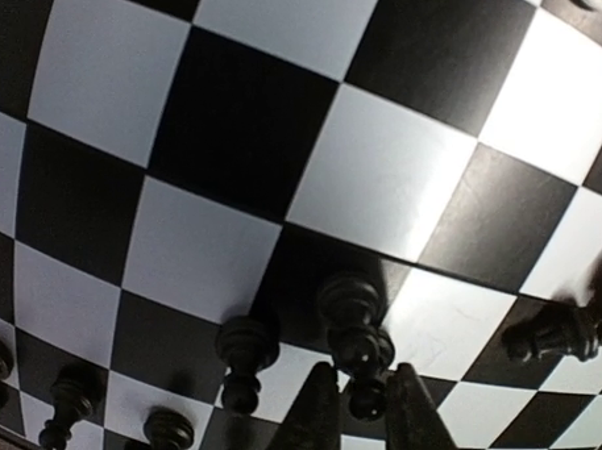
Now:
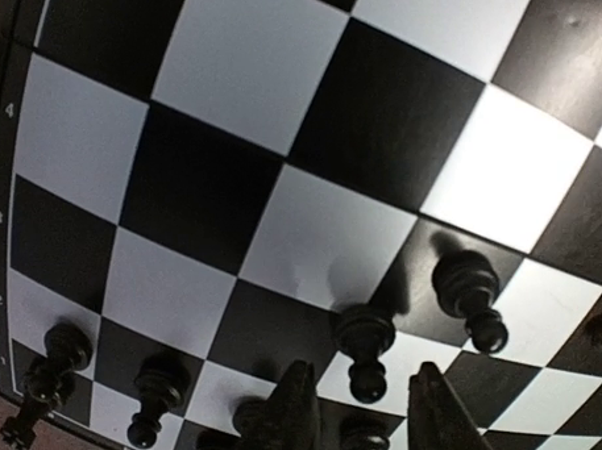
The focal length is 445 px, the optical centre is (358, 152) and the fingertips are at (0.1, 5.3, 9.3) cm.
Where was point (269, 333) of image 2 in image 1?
[161, 344]
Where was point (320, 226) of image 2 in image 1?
[189, 237]
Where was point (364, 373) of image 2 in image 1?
[236, 389]
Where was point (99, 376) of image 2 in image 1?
[24, 386]
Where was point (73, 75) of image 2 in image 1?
out of view
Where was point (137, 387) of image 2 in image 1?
[53, 396]
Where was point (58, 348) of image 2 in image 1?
out of view
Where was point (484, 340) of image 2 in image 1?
[349, 357]
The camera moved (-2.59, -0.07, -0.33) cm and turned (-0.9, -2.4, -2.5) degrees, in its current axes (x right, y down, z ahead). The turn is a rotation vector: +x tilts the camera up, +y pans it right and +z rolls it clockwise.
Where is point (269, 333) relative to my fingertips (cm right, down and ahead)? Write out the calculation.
Match in image 1: (161, 344)
Lens distortion: too large to triangulate
Depth ≈ 10.6 cm
Right of the camera ≈ -2.3 cm
Down from the camera ≈ 4.6 cm
From the fingertips = (right, down, depth) − fingertips = (-2.3, 4.6, 10.6) − (0.1, 5.3, 9.3) = (-2.4, -0.7, 1.3) cm
Between the fingers? maybe
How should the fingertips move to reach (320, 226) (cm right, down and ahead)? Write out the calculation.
Match in image 1: (189, 237)
Lens distortion: too large to triangulate
Depth ≈ 9.7 cm
Right of the camera = (x − centre x) × depth ÷ focal length = (320 − 358) × 9.7 ÷ 445 = -0.8 cm
Down from the camera = (y − centre y) × depth ÷ focal length = (226 − 152) × 9.7 ÷ 445 = 1.6 cm
From the fingertips = (right, down, depth) − fingertips = (-0.8, 1.6, 9.7) − (0.1, 5.3, 9.3) = (-0.9, -3.7, 0.4) cm
Between the fingers? no
